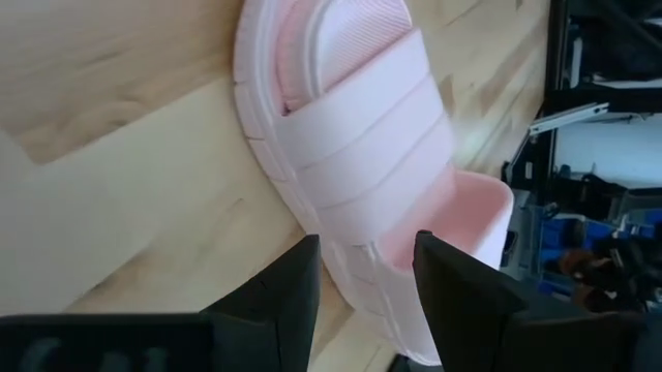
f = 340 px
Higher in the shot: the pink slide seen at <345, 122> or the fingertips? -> the pink slide seen at <345, 122>
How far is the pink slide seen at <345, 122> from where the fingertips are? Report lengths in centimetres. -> ~6.0 centimetres
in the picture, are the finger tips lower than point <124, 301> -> no
